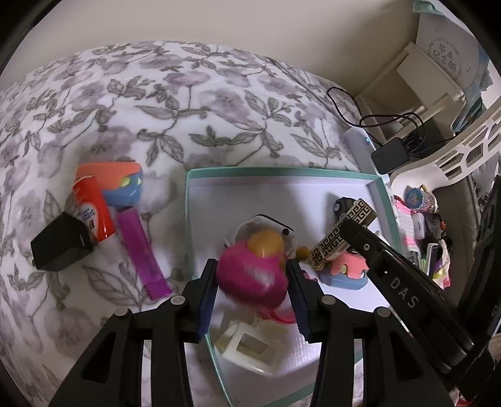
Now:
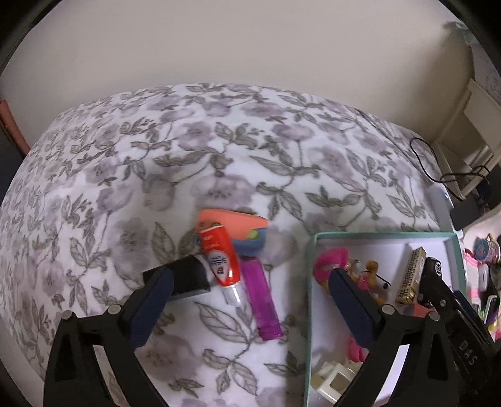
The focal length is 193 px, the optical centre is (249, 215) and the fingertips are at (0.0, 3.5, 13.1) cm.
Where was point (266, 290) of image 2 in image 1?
[144, 242]
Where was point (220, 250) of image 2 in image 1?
[88, 202]
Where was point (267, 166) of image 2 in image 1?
[150, 112]
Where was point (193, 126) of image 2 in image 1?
[89, 87]
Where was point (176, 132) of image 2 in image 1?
[71, 97]
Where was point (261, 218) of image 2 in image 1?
[134, 164]
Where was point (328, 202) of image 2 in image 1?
[215, 141]
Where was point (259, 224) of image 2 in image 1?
[131, 170]
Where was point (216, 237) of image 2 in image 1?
[84, 189]
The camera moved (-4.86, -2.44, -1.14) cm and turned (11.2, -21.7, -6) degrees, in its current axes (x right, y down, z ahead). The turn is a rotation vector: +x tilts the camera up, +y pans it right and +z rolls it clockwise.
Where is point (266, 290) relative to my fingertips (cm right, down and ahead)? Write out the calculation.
Match in image 1: (144, 242)
Lens distortion: too large to triangulate
Depth by eye ≈ 16.7 cm
Right of the camera ≈ 1.5 cm
Down from the camera ≈ 6.9 cm
Offset = (right, down, depth) − fingertips = (1.5, 6.9, 16.7) − (0.0, 3.5, 13.1) = (1.5, 3.4, 3.6) cm
Would closing now pinch that exact spot? no
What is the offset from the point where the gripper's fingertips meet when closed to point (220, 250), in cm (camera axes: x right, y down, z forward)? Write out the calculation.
Match in image 1: (88, 202)
Lens distortion: too large to triangulate
Depth by eye ≈ 15.6 cm
Right of the camera = (x − centre x) × depth ÷ focal length = (220 − 249) × 15.6 ÷ 193 = -2.3 cm
Down from the camera = (y − centre y) × depth ÷ focal length = (250 − 215) × 15.6 ÷ 193 = 2.8 cm
Offset = (right, down, depth) − fingertips = (-2.3, 2.8, 15.6) − (0.0, 3.5, 13.1) = (-2.3, -0.7, 2.5) cm
Would closing now pinch that exact spot? no
